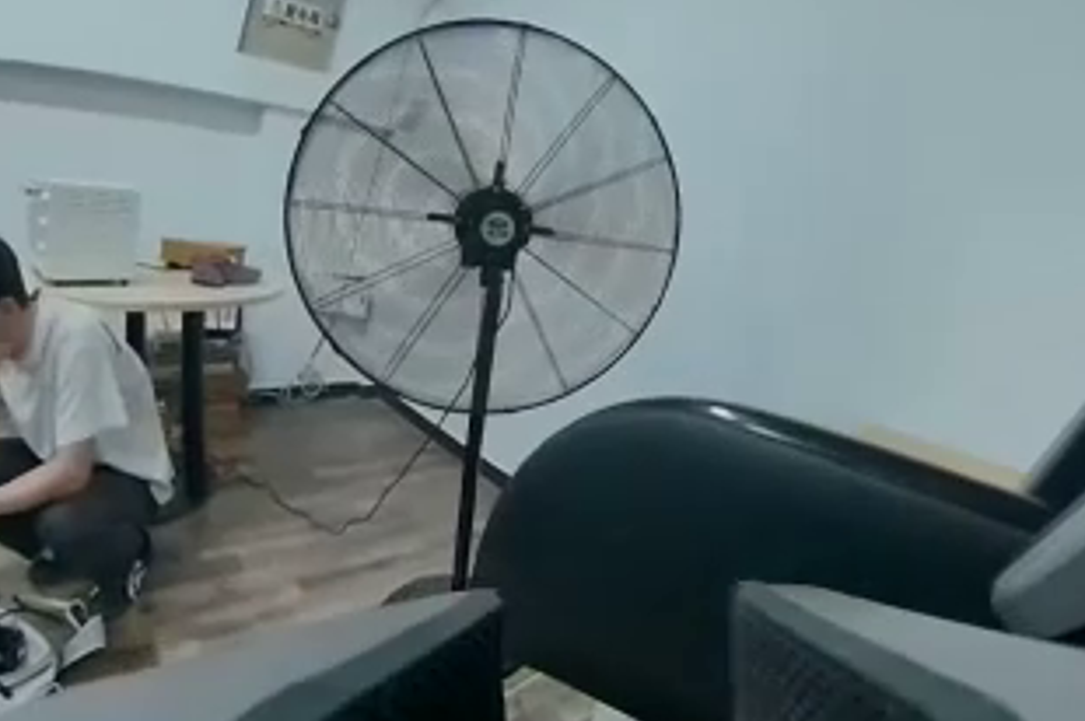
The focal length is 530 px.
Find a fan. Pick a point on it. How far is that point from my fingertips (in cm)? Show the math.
Where the fingertips would meet: pixel (656, 589), depth ≈ 11.0 cm
Fan: pixel (481, 201), depth ≈ 100.3 cm
Ahead = object depth − fingertip depth = 100.3 − 11.0 = 89.3 cm
Right of the fingertips ≈ -28.2 cm
Down from the fingertips ≈ -34.2 cm
Distance = √(ahead² + right² + down²) = √(89.3² + (-28.2)² + (-34.2)²) = 99.7 cm
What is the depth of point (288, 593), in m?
1.249
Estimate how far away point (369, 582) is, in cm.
139.6
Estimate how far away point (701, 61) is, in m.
1.544
